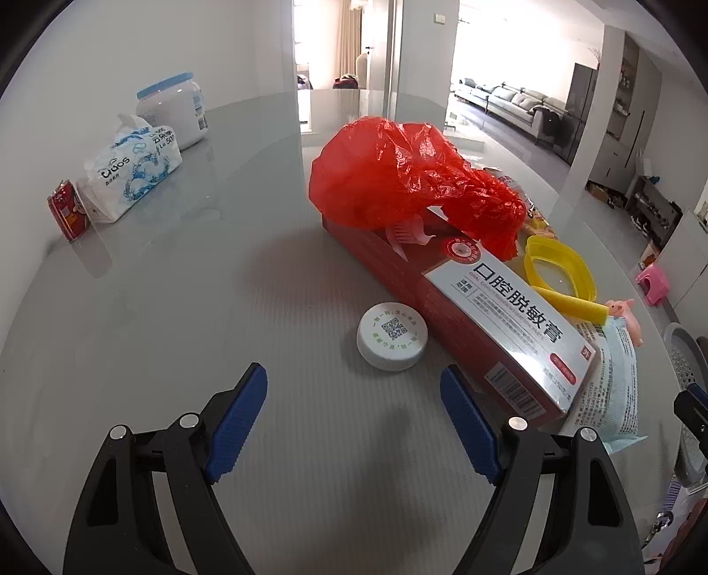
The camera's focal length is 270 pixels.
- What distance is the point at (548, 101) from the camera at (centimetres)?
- 281.7 centimetres
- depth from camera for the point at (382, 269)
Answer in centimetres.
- 17.1 centimetres
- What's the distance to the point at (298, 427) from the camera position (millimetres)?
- 125 millimetres
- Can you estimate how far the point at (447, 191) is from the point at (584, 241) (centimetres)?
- 25.2 centimetres
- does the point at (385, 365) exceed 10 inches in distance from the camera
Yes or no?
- no
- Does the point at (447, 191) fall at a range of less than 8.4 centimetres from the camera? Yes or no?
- no
